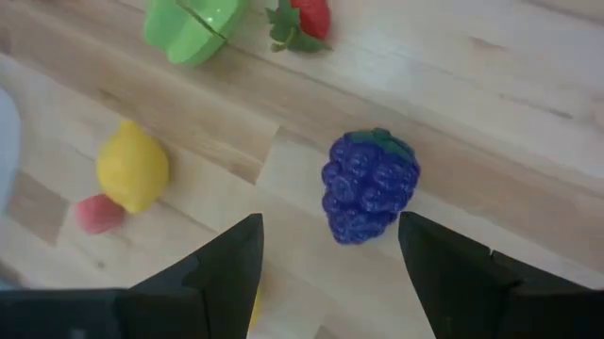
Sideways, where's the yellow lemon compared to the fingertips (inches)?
Estimate: 4.6 inches left.
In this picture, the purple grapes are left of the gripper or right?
Easy: right.
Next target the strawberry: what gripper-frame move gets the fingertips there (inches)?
Move 0.4 inches left, 2.9 inches up and 3.3 inches forward.
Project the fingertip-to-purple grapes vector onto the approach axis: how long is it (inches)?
About 1.4 inches, forward only.
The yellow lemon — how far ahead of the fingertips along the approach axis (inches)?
Close to 3.3 inches.
